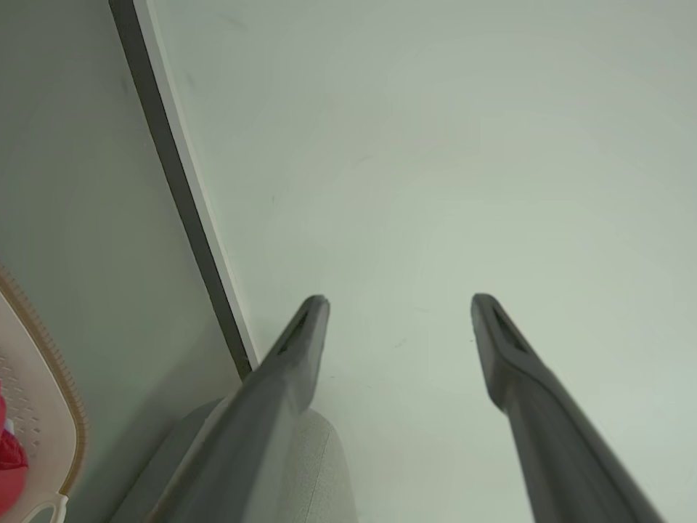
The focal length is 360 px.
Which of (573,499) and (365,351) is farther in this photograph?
(365,351)

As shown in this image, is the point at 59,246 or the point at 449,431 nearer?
the point at 59,246

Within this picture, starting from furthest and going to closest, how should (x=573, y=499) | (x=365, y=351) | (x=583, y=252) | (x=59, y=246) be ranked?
(x=365, y=351) → (x=583, y=252) → (x=59, y=246) → (x=573, y=499)

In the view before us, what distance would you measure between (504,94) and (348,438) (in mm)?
964

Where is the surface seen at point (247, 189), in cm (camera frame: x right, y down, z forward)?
(-18.9, -13.5, 70.0)

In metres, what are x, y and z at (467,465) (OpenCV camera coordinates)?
(0.357, 0.618, 1.008)

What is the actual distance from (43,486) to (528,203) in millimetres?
740

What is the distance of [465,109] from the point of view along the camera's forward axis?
0.548 m

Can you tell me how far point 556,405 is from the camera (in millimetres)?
63

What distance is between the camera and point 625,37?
0.451 metres

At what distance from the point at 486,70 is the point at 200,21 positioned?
1.451ft

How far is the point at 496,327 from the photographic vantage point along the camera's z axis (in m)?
0.086

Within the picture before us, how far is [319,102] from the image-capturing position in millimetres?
592

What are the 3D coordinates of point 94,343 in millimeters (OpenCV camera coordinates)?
(-384, 126, 570)

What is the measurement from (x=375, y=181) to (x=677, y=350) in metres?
0.749

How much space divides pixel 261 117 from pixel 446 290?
47.3cm

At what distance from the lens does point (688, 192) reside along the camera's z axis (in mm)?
523

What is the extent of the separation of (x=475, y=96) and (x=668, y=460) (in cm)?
112.2

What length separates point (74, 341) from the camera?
0.537 meters

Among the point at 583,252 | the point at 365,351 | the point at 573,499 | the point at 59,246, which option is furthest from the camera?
the point at 365,351

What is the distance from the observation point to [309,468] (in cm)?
58.4

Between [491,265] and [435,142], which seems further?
[491,265]

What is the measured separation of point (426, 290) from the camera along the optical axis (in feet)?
2.401
